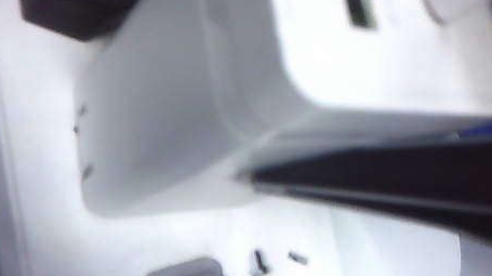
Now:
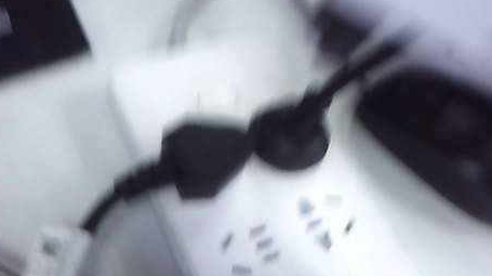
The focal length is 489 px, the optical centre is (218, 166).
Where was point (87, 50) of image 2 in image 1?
out of view
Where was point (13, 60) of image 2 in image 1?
out of view
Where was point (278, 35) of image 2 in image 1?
out of view
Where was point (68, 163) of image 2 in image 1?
out of view
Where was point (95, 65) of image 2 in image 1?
out of view
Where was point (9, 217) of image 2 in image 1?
out of view
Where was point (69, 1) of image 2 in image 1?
out of view
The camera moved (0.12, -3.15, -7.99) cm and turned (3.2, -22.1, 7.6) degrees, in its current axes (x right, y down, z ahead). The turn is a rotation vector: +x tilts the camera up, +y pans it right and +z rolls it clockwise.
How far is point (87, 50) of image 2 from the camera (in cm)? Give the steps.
Match in image 1: out of view, so can't triangulate
Estimated depth: about 26.8 cm
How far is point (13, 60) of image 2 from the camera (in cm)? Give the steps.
Match in image 1: out of view, so can't triangulate
Estimated depth: about 25.2 cm
